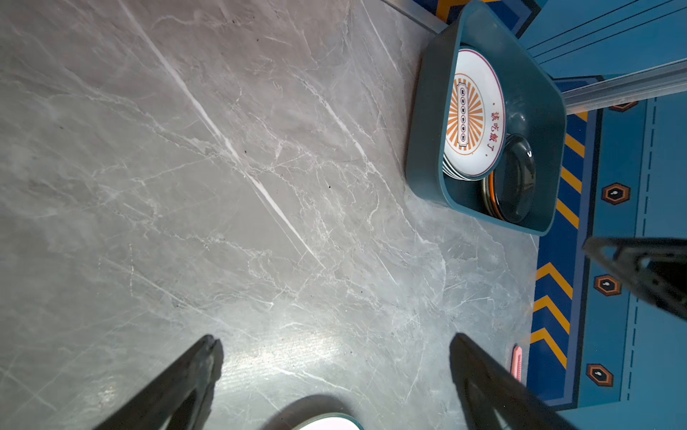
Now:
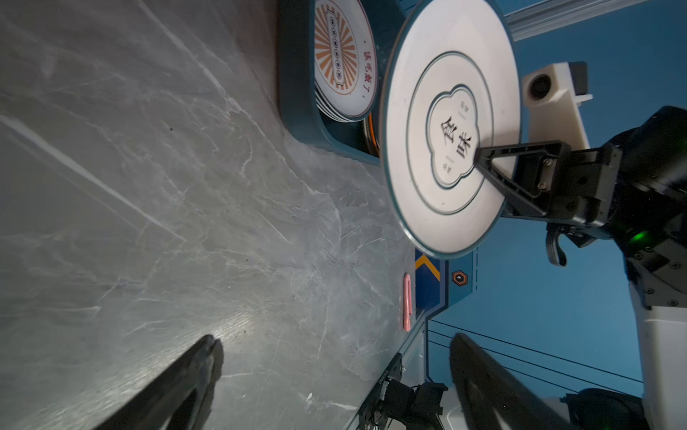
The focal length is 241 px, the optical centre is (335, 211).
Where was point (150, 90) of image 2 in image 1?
[322, 161]
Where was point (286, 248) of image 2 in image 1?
[392, 288]
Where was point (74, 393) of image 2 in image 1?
[252, 357]
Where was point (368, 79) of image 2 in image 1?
[494, 138]
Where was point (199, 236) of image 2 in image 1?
[333, 266]
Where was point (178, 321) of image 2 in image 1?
[310, 327]
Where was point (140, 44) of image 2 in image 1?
[322, 131]
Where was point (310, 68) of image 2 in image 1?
[440, 144]
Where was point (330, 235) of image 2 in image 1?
[433, 284]
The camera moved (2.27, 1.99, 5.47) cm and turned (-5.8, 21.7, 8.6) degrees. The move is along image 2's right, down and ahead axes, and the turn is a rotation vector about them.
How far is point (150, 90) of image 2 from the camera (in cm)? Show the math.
In image 1: (322, 161)
Lens distortion: small, but non-square pixels can throw off triangulation
Depth ≈ 19.5 cm
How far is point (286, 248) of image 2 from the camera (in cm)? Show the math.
In image 1: (392, 288)
Lens distortion: small
Corrected for the turn = (392, 288) rotated by (5.8, -21.7, -8.6) degrees = (308, 258)
Shift in x = 308 - 286 = 22 px
Pixels from centre = 308 - 335 = -27 px
Depth = (focal length × move right - pixels from centre × move ahead) / shift = (241 × 2.27 - (-27) × 5.47) / 22 = (547.07 - (-147.69)) / 22 = 694.76 / 22 = 31.6 cm
